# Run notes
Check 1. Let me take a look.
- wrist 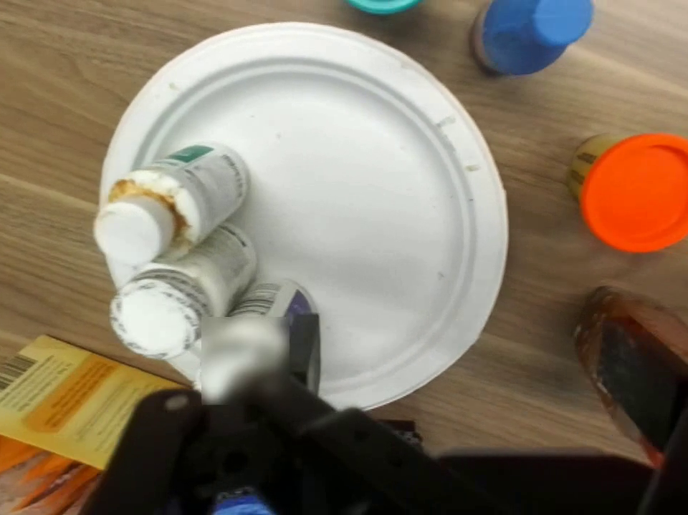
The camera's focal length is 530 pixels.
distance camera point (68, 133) Estimated at 295 mm.
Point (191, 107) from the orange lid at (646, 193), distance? They're about 213 mm apart.
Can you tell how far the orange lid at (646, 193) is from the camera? Its depth is about 208 mm.
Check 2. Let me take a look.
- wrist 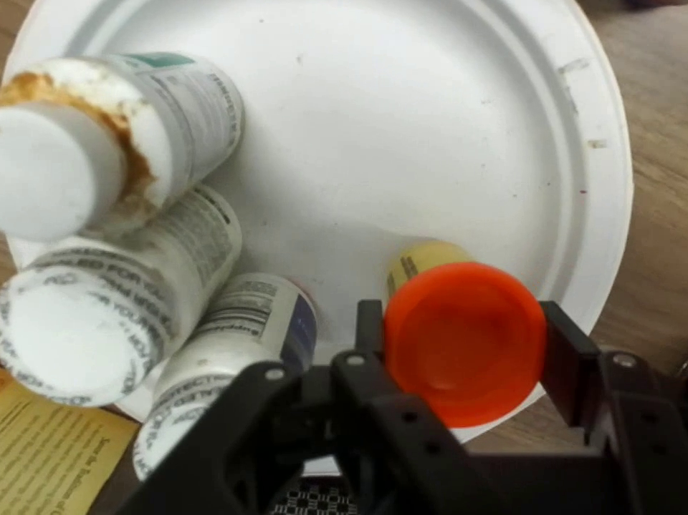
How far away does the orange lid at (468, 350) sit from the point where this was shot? The camera is 154 mm from the orange lid at (468, 350).
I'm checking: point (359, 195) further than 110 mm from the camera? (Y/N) Y
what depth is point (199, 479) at It's 87 mm away.
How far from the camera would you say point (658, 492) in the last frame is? 74 mm, roughly.
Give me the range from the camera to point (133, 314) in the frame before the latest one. It's roughly 234 mm from the lens.
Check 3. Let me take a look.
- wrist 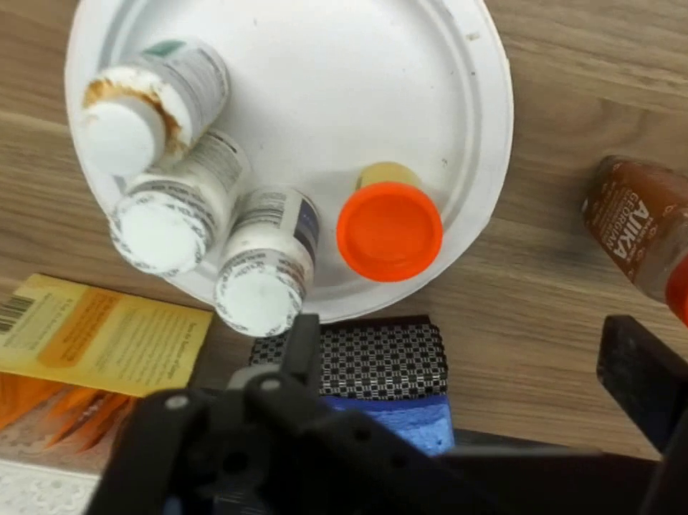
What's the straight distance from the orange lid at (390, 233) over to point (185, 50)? Around 123 mm.
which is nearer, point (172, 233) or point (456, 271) Point (172, 233).
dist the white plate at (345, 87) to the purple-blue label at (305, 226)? It's about 74 mm.
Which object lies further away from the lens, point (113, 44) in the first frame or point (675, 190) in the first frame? I'd go with point (113, 44) in the first frame.
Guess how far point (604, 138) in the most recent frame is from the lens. It's 279 mm away.
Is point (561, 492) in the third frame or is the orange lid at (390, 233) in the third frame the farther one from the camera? The orange lid at (390, 233) in the third frame, I'd say.
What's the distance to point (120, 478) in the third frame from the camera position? 88 mm from the camera.
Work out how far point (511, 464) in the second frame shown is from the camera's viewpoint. Approximately 92 mm.
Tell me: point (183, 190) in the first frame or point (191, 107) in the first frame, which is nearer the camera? Looks like point (183, 190) in the first frame.
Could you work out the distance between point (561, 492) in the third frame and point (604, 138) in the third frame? Around 243 mm.
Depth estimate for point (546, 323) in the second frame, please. 151 mm.
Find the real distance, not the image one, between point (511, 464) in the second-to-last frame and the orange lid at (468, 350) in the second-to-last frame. ~63 mm
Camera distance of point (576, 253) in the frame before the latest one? Its depth is about 184 mm.
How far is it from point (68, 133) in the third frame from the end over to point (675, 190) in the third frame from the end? Close to 300 mm.
